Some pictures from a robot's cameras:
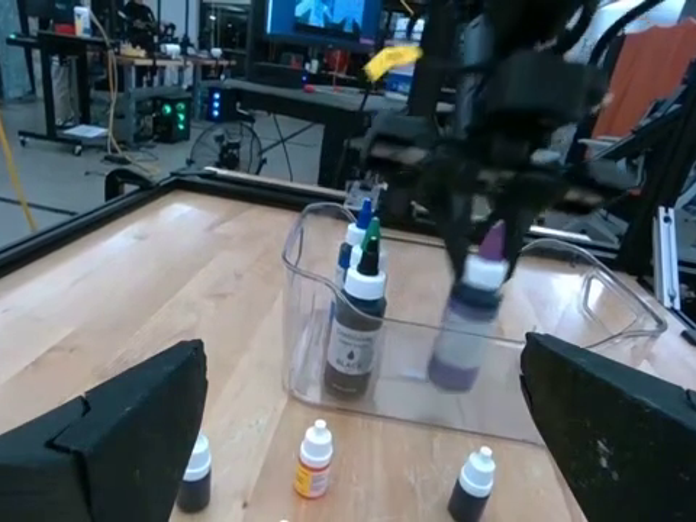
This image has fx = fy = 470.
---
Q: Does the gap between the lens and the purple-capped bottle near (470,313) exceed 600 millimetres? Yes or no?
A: no
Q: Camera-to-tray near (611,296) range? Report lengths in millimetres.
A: 626 millimetres
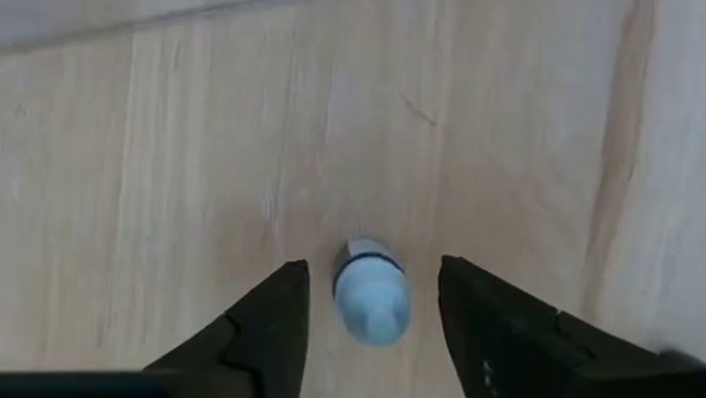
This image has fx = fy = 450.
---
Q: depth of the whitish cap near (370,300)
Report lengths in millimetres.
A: 99 millimetres
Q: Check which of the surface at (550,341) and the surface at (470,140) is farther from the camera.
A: the surface at (470,140)
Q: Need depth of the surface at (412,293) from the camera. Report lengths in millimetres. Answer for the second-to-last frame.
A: 544 millimetres
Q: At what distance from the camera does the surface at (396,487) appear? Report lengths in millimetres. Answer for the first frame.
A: 283 millimetres
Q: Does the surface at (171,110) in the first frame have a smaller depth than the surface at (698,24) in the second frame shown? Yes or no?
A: no
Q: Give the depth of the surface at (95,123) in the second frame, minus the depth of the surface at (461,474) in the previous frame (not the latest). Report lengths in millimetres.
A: -139 millimetres
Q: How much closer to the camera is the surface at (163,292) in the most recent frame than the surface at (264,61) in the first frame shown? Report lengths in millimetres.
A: 1115 millimetres
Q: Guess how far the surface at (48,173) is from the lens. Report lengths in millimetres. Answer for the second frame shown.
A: 127 millimetres
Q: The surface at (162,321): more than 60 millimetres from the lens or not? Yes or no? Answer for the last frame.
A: yes
